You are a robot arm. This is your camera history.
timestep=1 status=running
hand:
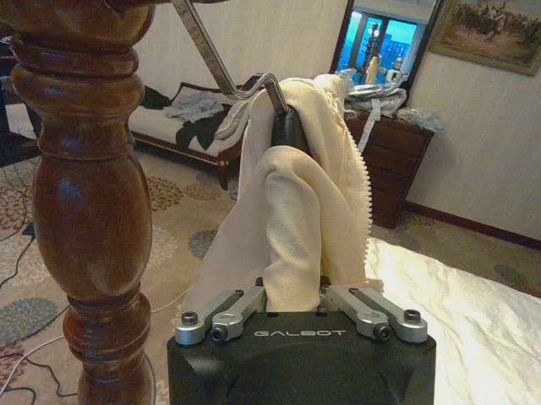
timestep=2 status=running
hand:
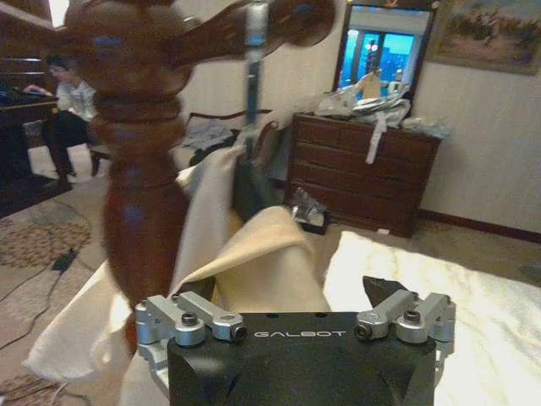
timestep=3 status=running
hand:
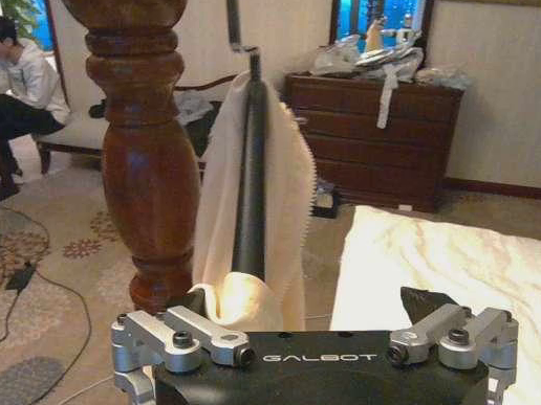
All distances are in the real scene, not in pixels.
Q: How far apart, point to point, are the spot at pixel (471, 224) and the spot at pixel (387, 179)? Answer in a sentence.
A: distance from the spot at pixel (471, 224) to the spot at pixel (387, 179) is roughly 66 cm
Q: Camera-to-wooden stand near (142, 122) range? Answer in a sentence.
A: Along the camera's viewing axis, the wooden stand near (142, 122) is 32 cm out.
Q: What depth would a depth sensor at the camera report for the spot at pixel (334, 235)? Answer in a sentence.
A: From where the picture was taken, the spot at pixel (334, 235) is about 265 cm away.
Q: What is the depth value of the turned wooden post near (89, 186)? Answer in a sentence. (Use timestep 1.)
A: From the lens, the turned wooden post near (89, 186) is about 22 cm away.
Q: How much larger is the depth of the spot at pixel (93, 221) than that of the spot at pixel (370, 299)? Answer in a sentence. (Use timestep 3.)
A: The camera's distance to the spot at pixel (93, 221) is greater than its distance to the spot at pixel (370, 299) by 161 cm.
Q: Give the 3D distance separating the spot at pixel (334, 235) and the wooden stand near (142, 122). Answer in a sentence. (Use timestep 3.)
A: The distance separating the spot at pixel (334, 235) and the wooden stand near (142, 122) is roughly 240 cm.
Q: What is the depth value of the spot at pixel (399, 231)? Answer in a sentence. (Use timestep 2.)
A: The camera is separated from the spot at pixel (399, 231) by 292 cm.
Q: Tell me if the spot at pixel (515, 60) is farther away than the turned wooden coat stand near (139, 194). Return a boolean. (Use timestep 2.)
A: True
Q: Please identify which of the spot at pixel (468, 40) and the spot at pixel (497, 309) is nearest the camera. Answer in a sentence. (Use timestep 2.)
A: Between the spot at pixel (468, 40) and the spot at pixel (497, 309), the one that comes first in depth is the spot at pixel (497, 309).
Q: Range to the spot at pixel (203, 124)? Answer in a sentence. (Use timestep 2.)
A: The estimated depth of the spot at pixel (203, 124) from the camera is 343 cm.
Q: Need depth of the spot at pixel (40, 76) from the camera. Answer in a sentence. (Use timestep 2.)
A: The distance between the lens and the spot at pixel (40, 76) is 377 cm.
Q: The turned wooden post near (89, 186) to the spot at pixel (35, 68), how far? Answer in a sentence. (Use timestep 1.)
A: The turned wooden post near (89, 186) and the spot at pixel (35, 68) are 7 cm apart.
